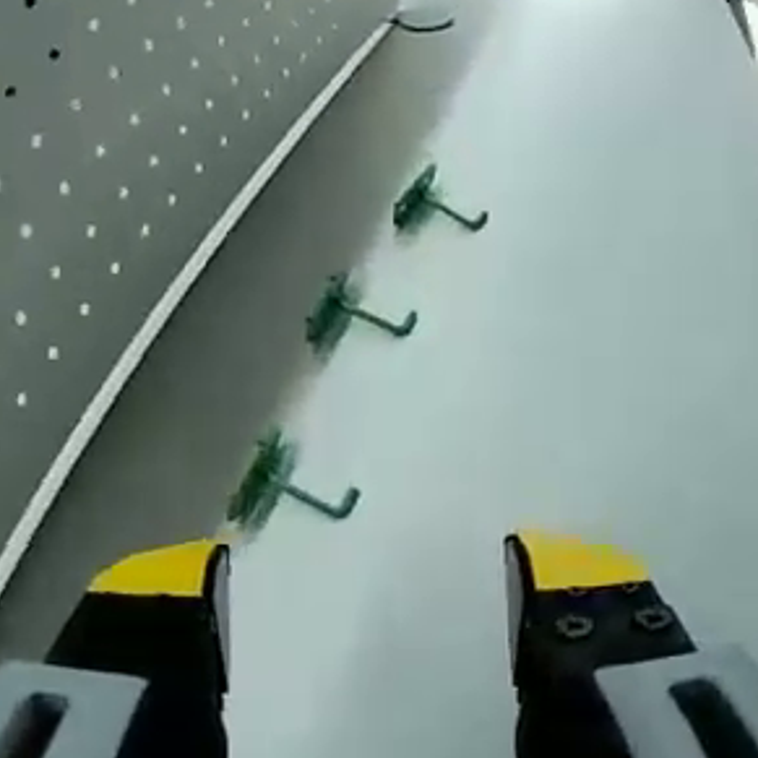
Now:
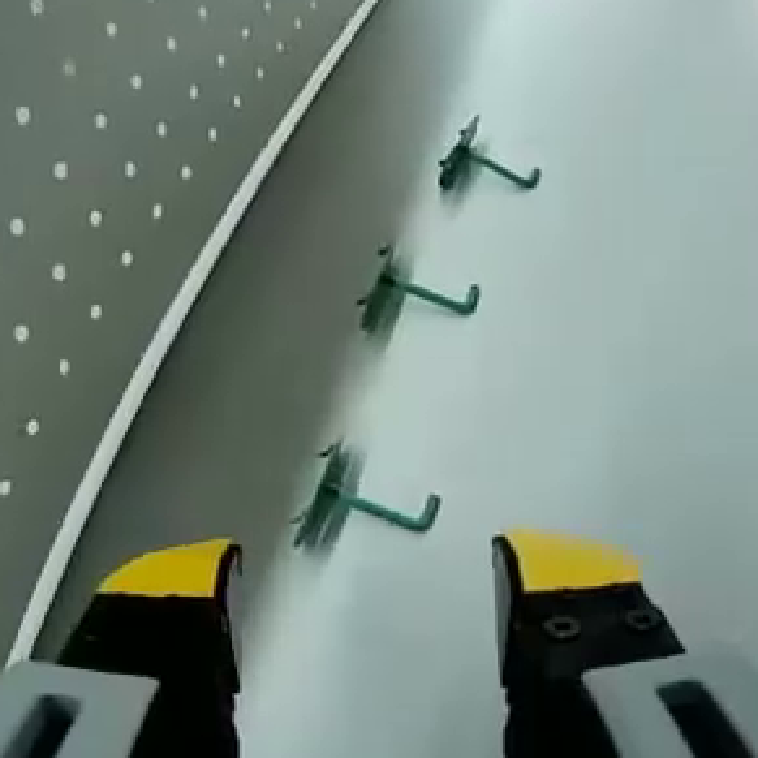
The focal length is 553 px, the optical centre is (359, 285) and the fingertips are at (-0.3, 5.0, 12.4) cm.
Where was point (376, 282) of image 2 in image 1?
[323, 302]
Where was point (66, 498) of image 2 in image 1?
[20, 506]
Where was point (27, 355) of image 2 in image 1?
out of view
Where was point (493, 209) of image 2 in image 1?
[445, 247]
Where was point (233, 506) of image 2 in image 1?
[174, 509]
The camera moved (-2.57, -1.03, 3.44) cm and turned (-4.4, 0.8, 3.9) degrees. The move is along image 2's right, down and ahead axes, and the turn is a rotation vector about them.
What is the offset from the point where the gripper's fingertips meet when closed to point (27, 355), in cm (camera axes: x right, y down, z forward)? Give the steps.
In image 1: out of view, so can't triangulate
Estimated depth ~ 16.7 cm
Right of the camera ~ -11.6 cm
Down from the camera ~ 2.5 cm
Offset = (right, down, depth) - fingertips = (-11.6, 2.5, 16.7) - (-0.3, 5.0, 12.4) = (-11.3, -2.5, 4.3) cm
Between the fingers? no
